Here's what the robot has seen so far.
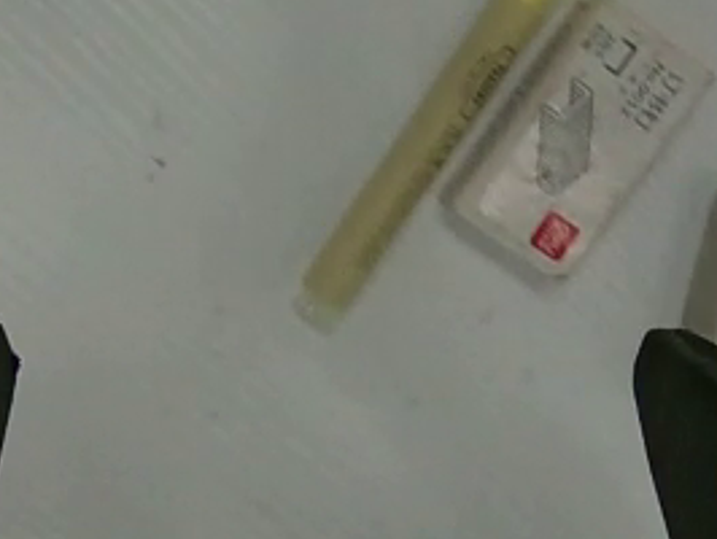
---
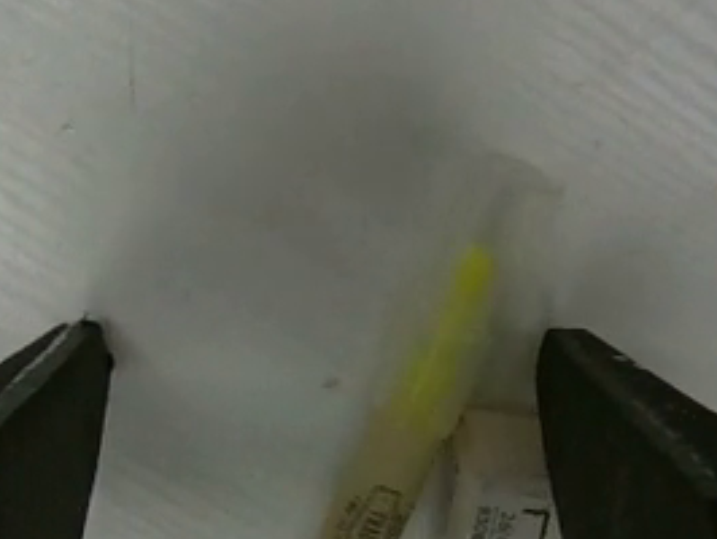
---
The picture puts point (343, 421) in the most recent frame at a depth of 15.6cm.
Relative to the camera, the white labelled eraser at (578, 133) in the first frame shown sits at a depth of 21.6cm.
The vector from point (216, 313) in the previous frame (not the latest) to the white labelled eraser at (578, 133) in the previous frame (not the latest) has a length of 8.7cm.
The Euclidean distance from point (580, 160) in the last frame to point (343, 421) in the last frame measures 5.0cm.
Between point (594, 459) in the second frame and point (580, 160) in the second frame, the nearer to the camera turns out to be point (594, 459) in the second frame.
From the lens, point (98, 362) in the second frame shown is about 14.5cm away.
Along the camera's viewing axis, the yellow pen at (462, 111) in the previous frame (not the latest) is 22.0cm out.
